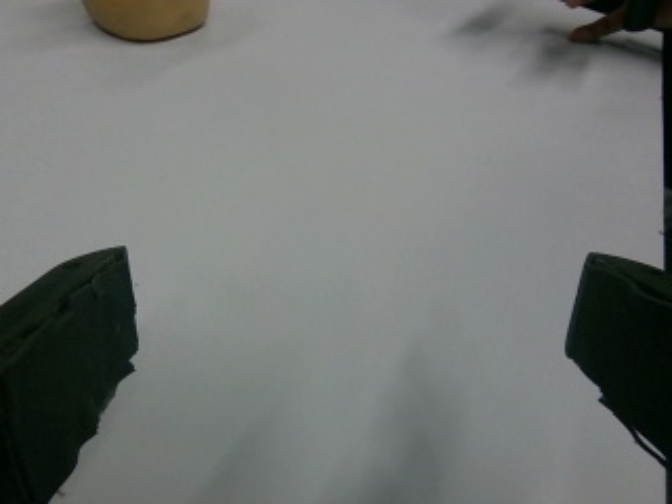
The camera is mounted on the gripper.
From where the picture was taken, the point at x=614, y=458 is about 147 mm away.
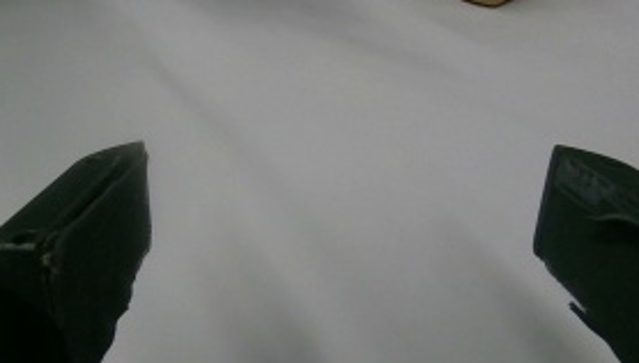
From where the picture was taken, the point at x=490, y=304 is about 175 mm away.
